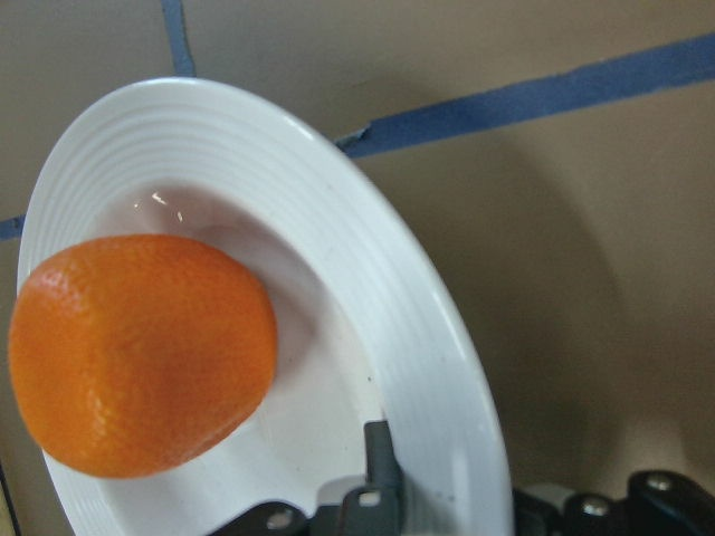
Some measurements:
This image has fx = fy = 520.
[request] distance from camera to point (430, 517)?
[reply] Roughly 115 millimeters
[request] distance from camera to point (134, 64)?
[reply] Roughly 199 millimeters
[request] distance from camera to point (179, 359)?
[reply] Roughly 138 millimeters
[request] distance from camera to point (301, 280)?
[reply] Roughly 164 millimeters
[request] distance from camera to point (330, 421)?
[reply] Roughly 178 millimeters
